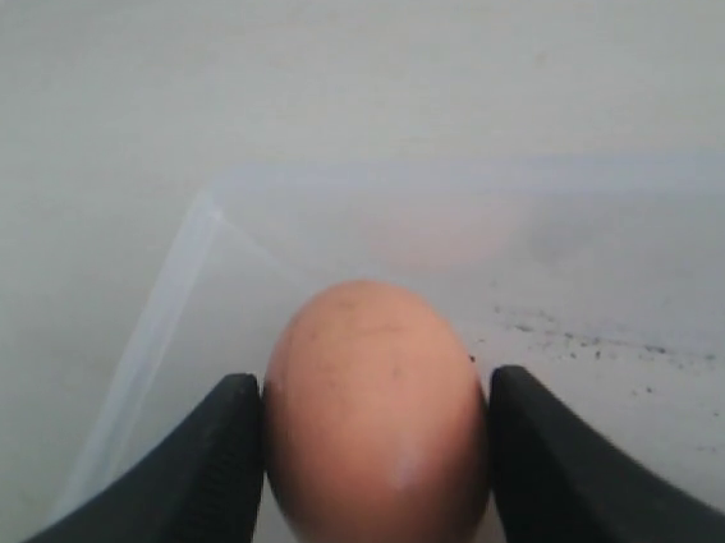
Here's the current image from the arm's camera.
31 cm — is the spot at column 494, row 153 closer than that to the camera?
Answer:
yes
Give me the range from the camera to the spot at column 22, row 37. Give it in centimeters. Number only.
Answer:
39.4
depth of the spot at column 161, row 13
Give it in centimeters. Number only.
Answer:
30.6
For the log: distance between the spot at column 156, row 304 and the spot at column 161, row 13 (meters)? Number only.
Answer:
0.167
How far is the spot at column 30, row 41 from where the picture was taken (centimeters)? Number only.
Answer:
38.4
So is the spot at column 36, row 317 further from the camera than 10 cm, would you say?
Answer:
yes
